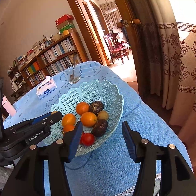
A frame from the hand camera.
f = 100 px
how far behind the spot at pixel (x=167, y=49), depth-wise, is the spot at pixel (x=98, y=24)? By about 1672 millimeters.
Find the distance between the spot at pixel (x=108, y=52) and the camera. Roughly 2629 millimeters.
I'd like to know which is nearer the camera: the spot at pixel (x=83, y=100) or the spot at pixel (x=111, y=107). The nearer one is the spot at pixel (x=111, y=107).
Tell me how far into the scene the spot at pixel (x=31, y=88) sits, measured from the camera. Estimated at 1891 millimeters.
What's the depth of the spot at pixel (x=43, y=32) in this frame? 1099 millimeters or so.
